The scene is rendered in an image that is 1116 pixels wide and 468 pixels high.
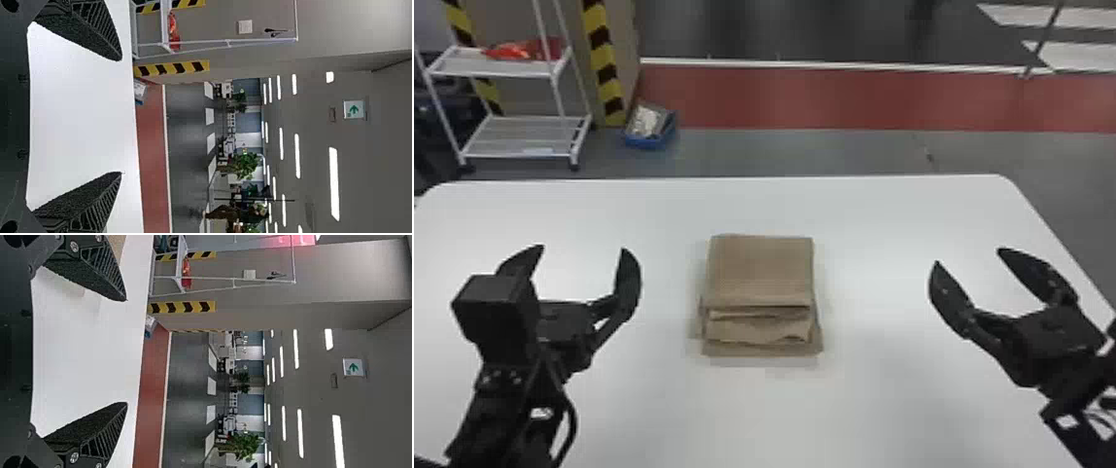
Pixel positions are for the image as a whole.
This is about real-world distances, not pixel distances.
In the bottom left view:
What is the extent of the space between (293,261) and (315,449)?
4.347 meters

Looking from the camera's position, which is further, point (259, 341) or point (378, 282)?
point (259, 341)

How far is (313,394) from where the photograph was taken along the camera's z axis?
15.952ft

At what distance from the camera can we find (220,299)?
7.436 ft

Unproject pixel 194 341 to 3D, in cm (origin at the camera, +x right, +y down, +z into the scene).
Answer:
(-33.3, -21.6, 491.9)

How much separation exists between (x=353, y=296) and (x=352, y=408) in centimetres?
190.1

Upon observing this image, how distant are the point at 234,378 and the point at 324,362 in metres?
9.599

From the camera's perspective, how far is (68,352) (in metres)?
0.351

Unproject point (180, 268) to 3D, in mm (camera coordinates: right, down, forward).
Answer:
(-285, -810, 2074)

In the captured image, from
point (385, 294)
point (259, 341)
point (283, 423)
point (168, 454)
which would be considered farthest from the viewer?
point (259, 341)

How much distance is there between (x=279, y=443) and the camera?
8.857m

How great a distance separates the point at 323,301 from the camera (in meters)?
2.061

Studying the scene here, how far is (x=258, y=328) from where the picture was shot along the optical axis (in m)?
2.814

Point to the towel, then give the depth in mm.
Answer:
(117, 245), 391 mm

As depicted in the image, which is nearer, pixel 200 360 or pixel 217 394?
pixel 200 360

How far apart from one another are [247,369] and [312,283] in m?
11.735

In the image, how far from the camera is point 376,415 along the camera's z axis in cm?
254.7

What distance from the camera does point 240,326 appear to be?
278.1cm
